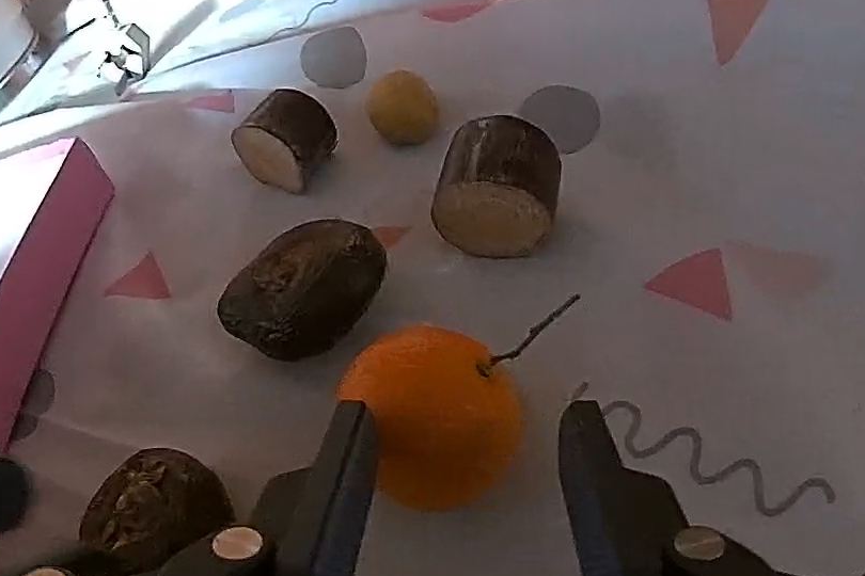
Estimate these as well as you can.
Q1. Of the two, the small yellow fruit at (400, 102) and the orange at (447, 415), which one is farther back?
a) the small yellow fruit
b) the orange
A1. a

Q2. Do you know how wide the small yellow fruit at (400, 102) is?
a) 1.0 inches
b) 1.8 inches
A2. a

